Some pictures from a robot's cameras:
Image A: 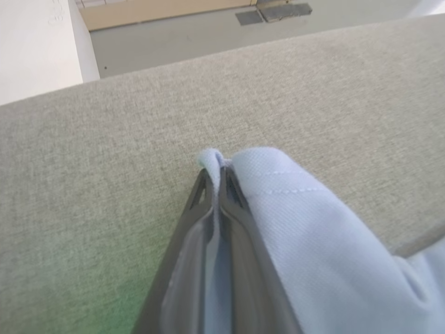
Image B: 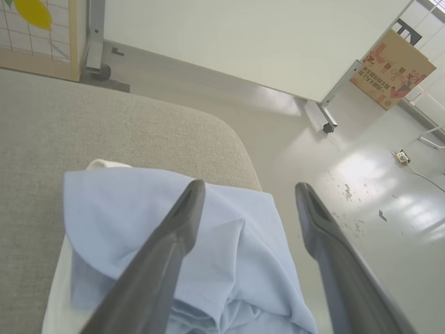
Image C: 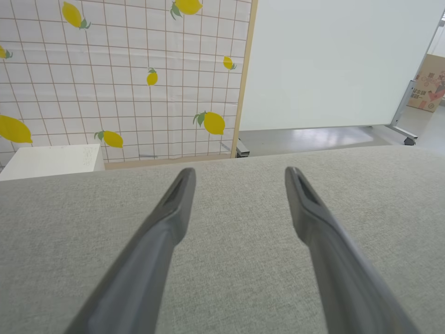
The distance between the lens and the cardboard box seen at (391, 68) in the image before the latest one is 186.8 cm.
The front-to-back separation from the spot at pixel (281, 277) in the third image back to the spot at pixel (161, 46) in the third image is 45.7 cm.
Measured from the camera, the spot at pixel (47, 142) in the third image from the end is 10.2 cm away.
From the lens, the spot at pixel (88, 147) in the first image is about 10.3 cm away.
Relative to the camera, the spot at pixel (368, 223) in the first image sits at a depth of 10.9 cm.
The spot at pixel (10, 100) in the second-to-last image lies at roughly 25.8 cm from the camera.
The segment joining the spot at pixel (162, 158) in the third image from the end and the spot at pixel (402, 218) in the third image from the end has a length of 11.8 cm.
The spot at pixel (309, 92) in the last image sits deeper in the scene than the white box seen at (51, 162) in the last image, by 44.4 cm.
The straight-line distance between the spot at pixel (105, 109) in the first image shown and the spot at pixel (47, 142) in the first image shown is 3.1 cm.
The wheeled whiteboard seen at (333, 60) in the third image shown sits 101.7 cm from the camera.
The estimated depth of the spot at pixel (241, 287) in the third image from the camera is 16.3 cm.
